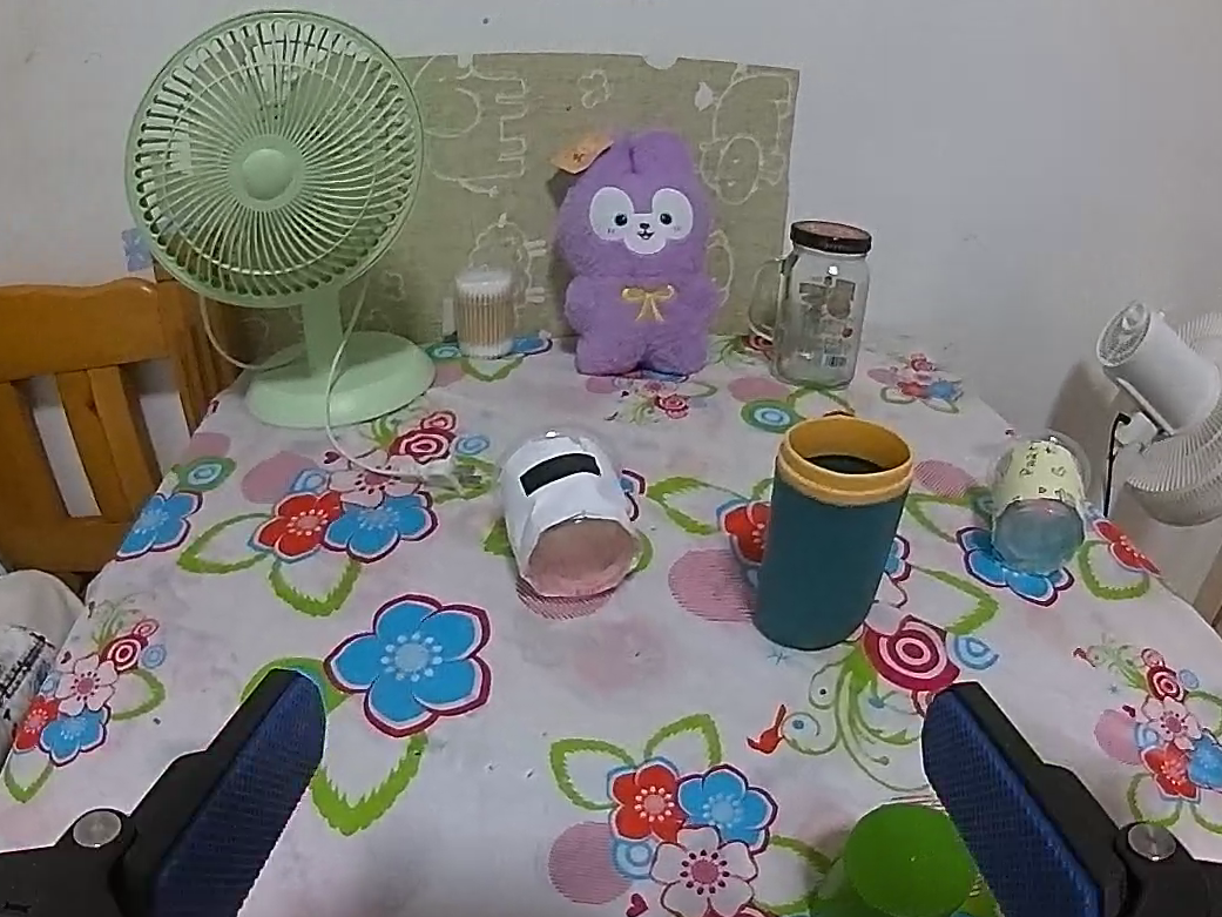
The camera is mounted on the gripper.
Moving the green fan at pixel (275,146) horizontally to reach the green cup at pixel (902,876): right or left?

Right

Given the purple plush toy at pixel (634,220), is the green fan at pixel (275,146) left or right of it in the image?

Left

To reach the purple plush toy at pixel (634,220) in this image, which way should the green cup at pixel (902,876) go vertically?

Up

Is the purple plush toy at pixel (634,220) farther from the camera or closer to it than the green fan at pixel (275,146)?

Farther

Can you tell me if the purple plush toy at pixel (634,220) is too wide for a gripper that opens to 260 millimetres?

No

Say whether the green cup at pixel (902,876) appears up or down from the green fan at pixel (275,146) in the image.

Down

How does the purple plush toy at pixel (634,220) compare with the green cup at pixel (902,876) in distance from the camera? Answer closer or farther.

Farther

